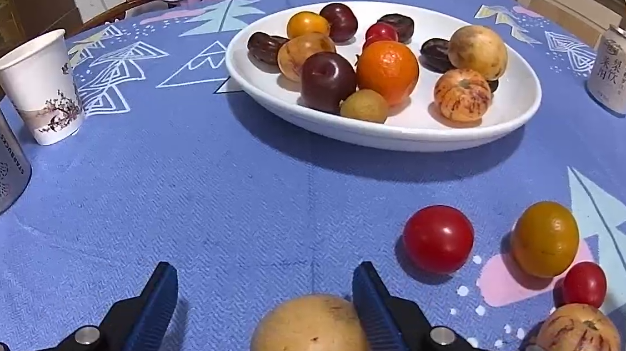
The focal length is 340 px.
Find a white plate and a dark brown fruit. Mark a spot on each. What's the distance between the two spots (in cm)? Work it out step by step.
White plate: pixel (517, 82), depth: about 21.3 cm
Dark brown fruit: pixel (325, 77), depth: about 20.2 cm
Difference in the image plane: about 16.9 cm
Depth difference = 21.3 - 20.2 = 1.1 cm
Total distance = sqrt(difference in the image plane^2 + depth difference^2) = sqrt(16.9^2 + 1.1^2) = 16.9 cm
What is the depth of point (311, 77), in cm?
20.5
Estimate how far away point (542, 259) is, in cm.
11.3
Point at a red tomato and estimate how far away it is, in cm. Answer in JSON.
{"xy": [440, 235], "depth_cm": 12.9}
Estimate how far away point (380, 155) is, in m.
0.202
